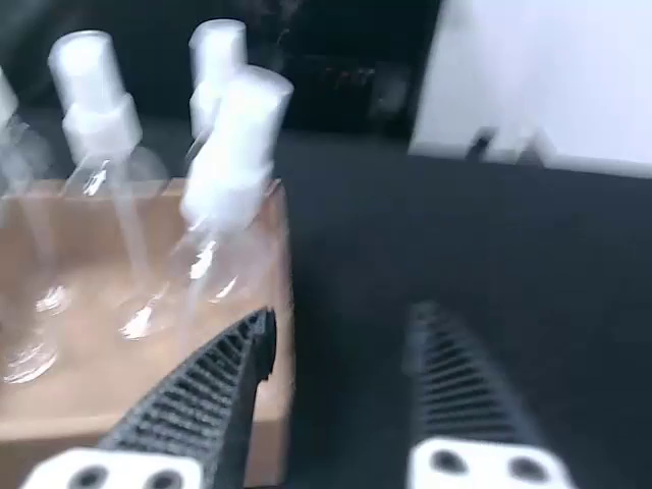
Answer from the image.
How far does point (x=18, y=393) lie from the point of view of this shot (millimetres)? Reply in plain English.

The range from the camera to point (x=18, y=393) is 220 mm.

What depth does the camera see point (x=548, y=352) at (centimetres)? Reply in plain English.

The z-distance from the camera to point (x=548, y=352) is 24.8 cm.

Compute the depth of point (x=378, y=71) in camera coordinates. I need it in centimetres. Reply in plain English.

The estimated depth of point (x=378, y=71) from the camera is 168.0 cm.

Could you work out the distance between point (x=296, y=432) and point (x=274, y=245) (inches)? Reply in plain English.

Taking depth into account, point (x=296, y=432) and point (x=274, y=245) are 3.6 in apart.

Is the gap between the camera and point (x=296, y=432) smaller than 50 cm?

Yes

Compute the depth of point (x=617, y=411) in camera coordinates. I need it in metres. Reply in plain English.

Relative to the camera, point (x=617, y=411) sits at a depth of 0.223 m.

